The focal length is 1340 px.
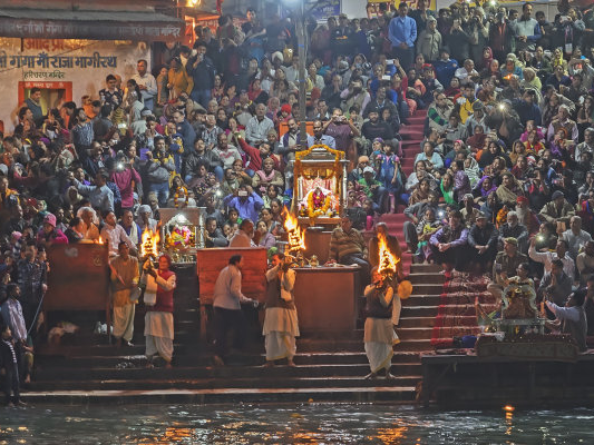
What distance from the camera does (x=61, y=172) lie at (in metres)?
23.5

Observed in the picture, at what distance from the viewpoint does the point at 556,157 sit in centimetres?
2421

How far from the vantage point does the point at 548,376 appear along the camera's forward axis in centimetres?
1778

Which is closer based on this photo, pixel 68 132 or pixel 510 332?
pixel 510 332

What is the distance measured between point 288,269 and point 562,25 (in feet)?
46.1

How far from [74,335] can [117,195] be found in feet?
14.2

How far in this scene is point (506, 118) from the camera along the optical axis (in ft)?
86.2

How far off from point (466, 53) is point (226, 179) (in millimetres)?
8164

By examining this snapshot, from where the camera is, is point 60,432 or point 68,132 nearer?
point 60,432

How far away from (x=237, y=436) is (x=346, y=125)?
43.6 ft

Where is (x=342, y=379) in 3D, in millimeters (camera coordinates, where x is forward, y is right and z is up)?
(18738, 640, -2208)

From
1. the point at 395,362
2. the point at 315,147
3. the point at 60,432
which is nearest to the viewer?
the point at 60,432

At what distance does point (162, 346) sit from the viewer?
19.3 m

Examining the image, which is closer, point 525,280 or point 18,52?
point 525,280

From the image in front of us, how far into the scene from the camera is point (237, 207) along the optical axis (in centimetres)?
2435

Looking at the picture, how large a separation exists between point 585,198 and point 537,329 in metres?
5.65

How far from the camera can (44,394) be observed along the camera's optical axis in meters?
18.5

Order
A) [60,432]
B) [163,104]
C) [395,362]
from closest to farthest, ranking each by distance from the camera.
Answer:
[60,432] < [395,362] < [163,104]

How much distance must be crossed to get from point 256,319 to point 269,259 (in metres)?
1.49

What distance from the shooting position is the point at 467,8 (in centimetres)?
3160

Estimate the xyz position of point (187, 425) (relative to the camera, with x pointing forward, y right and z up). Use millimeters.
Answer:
(15720, -1284, -2390)

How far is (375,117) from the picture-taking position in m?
27.4

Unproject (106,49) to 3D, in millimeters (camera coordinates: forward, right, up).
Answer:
(30461, -4342, 3948)
